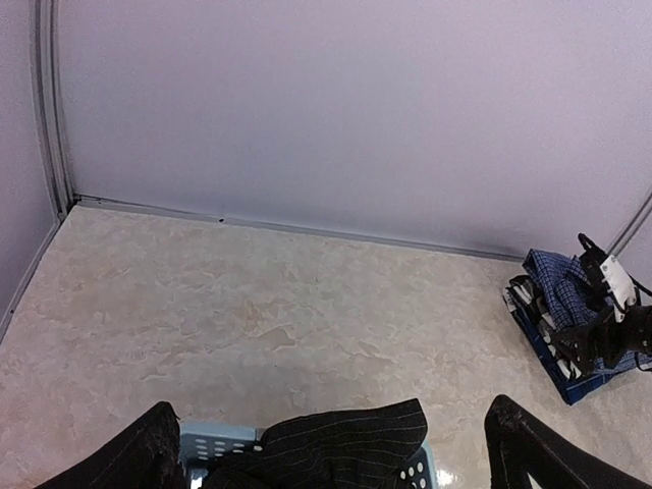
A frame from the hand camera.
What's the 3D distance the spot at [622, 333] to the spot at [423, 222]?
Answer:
About 14.7in.
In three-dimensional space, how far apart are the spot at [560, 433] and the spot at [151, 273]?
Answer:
About 23.4in.
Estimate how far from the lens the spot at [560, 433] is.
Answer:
About 15.0in.
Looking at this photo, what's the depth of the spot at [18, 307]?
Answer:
About 12.5in.
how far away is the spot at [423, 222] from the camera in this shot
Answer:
About 23.9in.
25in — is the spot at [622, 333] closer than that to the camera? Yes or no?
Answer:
Yes.
